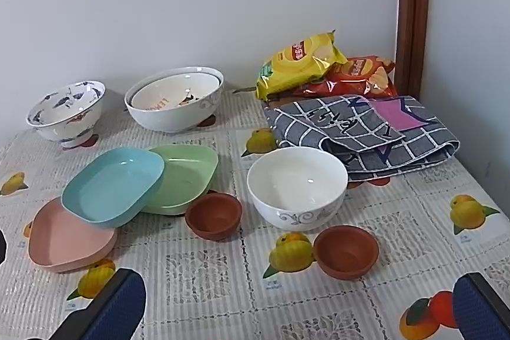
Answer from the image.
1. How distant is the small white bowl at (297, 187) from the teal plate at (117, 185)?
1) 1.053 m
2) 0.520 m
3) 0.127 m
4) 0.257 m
4
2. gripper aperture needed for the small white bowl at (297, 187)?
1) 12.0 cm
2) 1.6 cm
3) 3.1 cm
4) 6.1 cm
1
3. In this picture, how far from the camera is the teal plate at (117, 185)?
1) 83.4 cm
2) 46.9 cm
2
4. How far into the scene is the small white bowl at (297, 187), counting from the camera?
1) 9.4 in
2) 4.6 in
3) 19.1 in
3
